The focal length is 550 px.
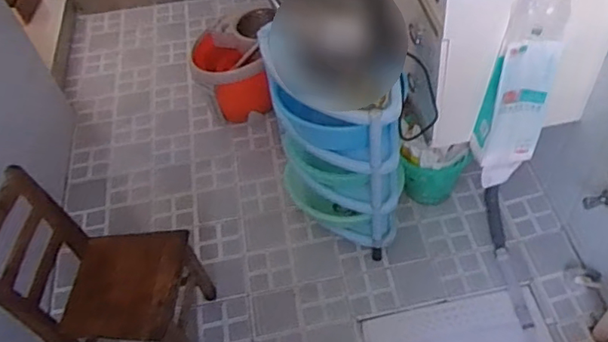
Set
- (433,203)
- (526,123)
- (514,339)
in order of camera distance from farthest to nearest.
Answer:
(433,203) → (514,339) → (526,123)

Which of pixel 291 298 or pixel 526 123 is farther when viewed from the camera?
pixel 291 298

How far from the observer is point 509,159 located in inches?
55.19

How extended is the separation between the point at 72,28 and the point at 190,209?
1.205 meters

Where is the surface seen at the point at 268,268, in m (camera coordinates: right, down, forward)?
(-0.108, 0.304, 1.699)

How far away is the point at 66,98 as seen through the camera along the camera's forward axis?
2334 millimetres

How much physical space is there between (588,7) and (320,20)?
0.593 meters

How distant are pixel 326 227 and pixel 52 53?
156.6 centimetres

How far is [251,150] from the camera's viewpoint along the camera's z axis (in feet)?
6.548

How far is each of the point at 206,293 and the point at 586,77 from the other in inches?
46.93

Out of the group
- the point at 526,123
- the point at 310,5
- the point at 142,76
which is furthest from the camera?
the point at 142,76

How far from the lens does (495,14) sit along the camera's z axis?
3.849ft

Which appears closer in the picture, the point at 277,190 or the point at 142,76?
the point at 277,190

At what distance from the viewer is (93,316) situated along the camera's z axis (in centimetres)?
142.4

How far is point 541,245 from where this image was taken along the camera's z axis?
1.631 m

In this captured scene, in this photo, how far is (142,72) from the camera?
92.95 inches

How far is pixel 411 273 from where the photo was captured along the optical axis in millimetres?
1654

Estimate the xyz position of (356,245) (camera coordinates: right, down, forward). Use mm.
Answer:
(167, 236, 1698)

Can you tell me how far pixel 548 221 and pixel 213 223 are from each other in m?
1.117

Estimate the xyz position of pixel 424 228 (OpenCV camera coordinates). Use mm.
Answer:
(389, 186, 1720)

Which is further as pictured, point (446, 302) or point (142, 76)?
point (142, 76)

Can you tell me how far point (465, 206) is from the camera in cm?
178.4

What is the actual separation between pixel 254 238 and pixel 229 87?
57.9cm
